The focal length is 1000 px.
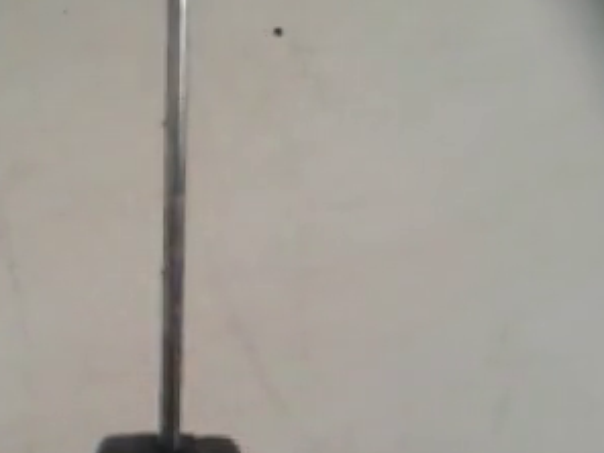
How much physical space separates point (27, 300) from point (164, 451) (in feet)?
0.28

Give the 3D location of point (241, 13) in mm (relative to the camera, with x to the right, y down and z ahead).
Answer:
(-11, -40, 191)

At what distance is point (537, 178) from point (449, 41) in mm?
30

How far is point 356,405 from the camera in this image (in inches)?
7.45

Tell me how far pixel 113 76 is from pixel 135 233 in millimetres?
30

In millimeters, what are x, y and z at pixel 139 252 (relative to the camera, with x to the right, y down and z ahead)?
(-31, 5, 187)

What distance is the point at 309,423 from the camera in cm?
18.8

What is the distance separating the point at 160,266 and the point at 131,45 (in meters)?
0.04

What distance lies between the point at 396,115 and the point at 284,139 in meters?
0.02

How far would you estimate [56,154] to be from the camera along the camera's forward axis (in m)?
0.19

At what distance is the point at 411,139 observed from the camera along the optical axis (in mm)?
192

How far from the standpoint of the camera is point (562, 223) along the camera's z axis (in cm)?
19.3

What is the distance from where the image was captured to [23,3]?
0.616 ft

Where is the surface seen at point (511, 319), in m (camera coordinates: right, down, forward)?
(0.038, 0.017, 0.192)

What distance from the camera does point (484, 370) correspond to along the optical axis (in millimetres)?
191

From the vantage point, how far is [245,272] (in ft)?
0.62

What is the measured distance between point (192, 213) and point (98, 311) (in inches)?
1.01

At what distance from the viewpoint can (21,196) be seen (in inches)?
7.33
